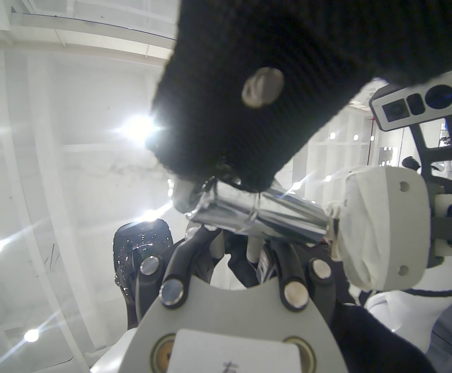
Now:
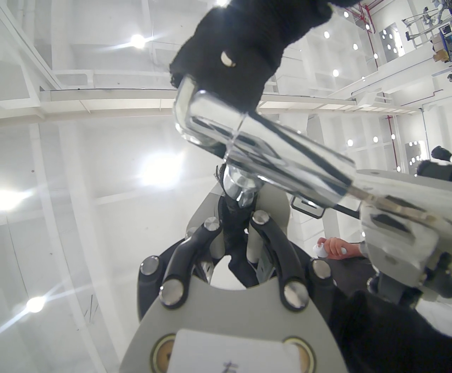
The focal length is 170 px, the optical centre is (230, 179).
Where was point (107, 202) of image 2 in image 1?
[76, 151]
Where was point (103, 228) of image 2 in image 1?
[70, 179]
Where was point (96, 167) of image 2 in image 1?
[66, 110]
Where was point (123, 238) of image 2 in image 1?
[91, 192]
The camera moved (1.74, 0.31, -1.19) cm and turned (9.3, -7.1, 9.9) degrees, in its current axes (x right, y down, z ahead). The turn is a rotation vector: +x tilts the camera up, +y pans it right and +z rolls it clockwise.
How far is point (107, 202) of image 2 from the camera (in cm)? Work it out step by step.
Match in image 1: (76, 151)
Lens distortion: too large to triangulate
Depth ≈ 340.3 cm
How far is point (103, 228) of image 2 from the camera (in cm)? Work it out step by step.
Match in image 1: (70, 179)
Lens distortion: too large to triangulate
Depth ≈ 335.6 cm
